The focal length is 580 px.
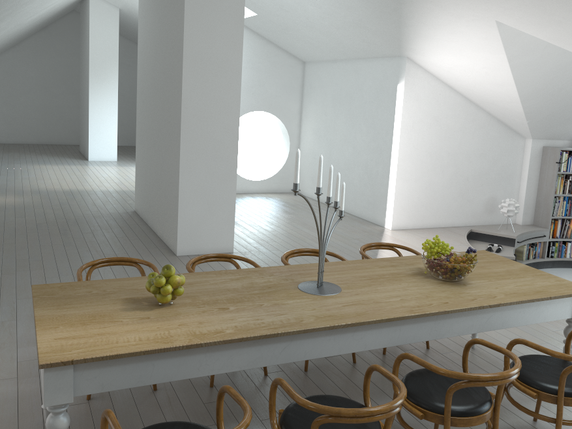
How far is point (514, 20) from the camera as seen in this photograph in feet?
19.3

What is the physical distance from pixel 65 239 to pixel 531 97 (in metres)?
6.57

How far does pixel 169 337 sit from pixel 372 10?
579cm

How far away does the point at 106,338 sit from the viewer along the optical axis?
2.65m

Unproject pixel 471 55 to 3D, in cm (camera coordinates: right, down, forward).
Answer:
(238, -202, 728)

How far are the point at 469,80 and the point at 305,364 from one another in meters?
5.59

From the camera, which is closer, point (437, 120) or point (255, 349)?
point (255, 349)

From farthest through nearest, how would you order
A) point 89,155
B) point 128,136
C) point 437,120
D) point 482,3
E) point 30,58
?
point 128,136 > point 30,58 > point 89,155 > point 437,120 > point 482,3

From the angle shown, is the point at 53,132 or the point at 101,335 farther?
the point at 53,132

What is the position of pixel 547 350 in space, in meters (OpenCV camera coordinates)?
(1.36, 0.71, 3.03)

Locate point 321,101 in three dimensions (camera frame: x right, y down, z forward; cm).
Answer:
(67, -212, 1076)

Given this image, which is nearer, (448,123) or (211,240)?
(211,240)

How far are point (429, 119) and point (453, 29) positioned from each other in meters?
2.17

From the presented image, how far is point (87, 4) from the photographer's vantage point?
1431cm

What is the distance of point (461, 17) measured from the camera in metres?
6.34

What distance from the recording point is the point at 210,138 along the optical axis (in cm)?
671

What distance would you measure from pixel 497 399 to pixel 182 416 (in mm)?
1800

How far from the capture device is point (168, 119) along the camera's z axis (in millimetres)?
7051

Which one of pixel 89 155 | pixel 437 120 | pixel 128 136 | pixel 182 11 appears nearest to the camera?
pixel 182 11

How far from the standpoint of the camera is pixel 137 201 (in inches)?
353

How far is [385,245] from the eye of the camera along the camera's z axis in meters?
5.01

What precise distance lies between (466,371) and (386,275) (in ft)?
2.74

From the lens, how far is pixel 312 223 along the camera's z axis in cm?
902
